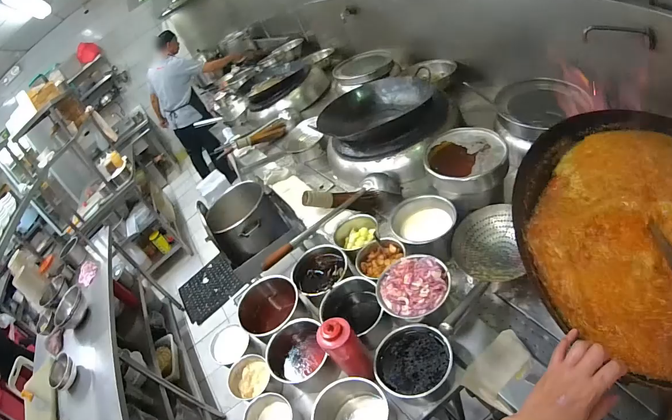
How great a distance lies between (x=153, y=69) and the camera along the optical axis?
2.93m

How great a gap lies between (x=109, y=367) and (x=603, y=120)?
5.879 feet

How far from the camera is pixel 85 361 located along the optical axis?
1.13 metres

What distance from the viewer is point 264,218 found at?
2041 millimetres

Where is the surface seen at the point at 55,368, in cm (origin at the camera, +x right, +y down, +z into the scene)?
(-123.7, 64.8, 106.2)

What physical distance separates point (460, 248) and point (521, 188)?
296mm

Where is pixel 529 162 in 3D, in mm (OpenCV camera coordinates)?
(402, -106, 662)

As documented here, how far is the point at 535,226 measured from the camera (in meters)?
0.57

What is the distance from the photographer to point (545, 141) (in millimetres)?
684

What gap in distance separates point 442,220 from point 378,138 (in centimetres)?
45.0

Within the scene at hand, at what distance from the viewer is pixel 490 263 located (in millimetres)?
838

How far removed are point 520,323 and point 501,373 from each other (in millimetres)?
163

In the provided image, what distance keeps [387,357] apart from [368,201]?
62.9 centimetres

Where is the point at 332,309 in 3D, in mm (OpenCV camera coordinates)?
(-8, 244, 851)

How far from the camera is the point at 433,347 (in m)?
0.66

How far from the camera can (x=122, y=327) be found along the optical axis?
162.1 centimetres

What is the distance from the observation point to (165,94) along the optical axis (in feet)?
9.91

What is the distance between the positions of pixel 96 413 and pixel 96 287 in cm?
81.6
